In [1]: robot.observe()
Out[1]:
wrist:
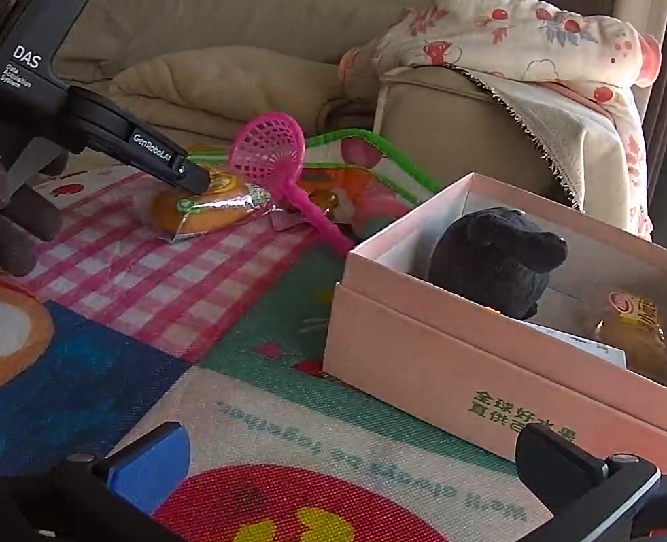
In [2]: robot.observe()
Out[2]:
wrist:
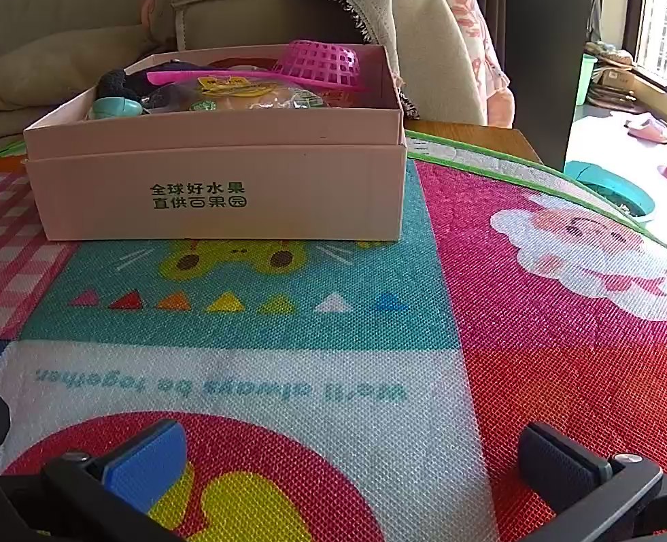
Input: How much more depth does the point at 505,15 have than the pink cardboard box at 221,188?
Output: 59 cm
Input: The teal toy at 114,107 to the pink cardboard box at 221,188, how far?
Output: 9 cm
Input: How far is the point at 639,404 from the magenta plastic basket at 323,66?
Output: 28 cm
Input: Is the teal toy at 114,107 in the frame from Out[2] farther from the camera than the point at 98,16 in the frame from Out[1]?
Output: Nope
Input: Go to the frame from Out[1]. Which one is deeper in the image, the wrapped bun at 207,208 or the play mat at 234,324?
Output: The wrapped bun
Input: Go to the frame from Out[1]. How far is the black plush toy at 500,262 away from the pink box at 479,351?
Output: 8 cm
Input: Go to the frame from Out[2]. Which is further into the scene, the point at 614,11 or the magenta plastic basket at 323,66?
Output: The point at 614,11
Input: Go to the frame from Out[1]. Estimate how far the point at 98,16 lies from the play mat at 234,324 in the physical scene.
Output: 143 cm
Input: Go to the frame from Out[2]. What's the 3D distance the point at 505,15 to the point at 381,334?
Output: 86 cm
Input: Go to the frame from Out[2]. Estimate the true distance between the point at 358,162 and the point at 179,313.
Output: 10 cm
